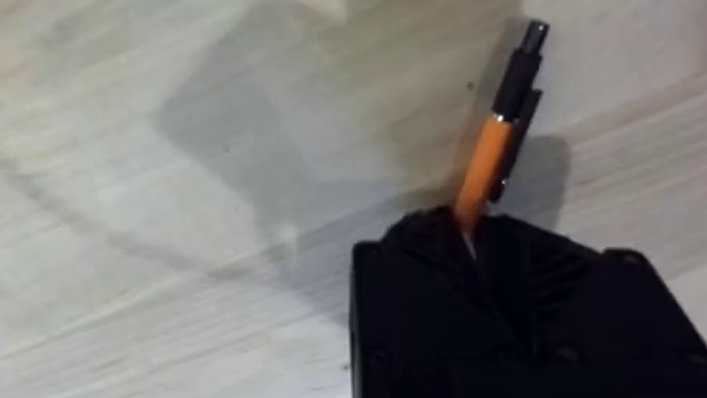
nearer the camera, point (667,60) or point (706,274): point (667,60)
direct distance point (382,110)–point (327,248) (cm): 6.3
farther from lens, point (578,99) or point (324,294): point (324,294)
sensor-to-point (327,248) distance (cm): 21.5
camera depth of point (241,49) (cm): 17.3
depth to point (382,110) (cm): 18.7
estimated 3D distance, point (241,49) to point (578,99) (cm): 12.2
